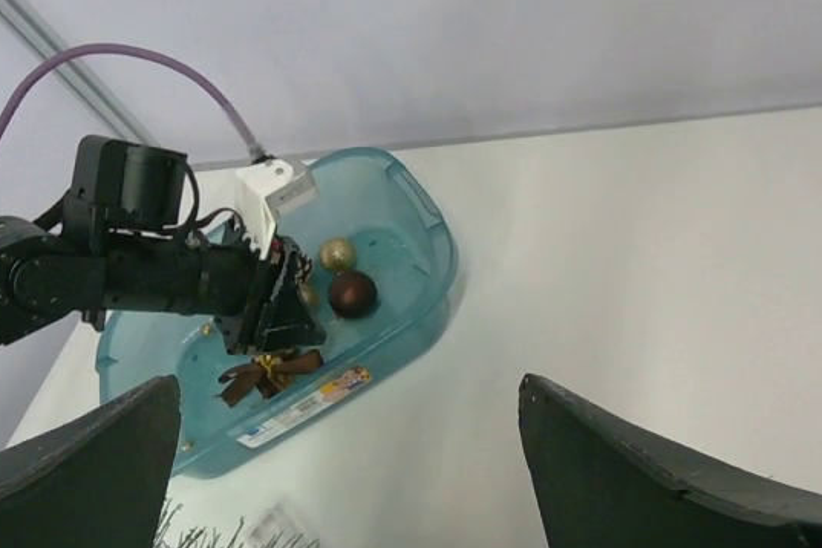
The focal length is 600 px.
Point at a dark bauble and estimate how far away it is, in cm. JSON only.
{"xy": [352, 294], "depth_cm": 56.9}
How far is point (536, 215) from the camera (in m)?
0.556
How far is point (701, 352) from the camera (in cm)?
42.2
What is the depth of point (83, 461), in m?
0.097
